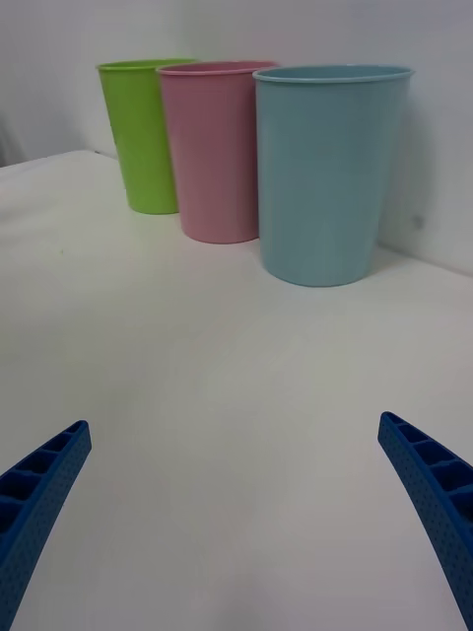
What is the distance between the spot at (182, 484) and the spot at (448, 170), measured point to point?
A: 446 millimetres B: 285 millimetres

A

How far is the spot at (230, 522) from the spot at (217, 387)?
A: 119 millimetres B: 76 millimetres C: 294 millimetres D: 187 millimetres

A

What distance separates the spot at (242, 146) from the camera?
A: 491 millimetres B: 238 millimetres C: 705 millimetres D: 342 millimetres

A

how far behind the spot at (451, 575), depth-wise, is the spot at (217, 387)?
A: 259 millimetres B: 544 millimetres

A

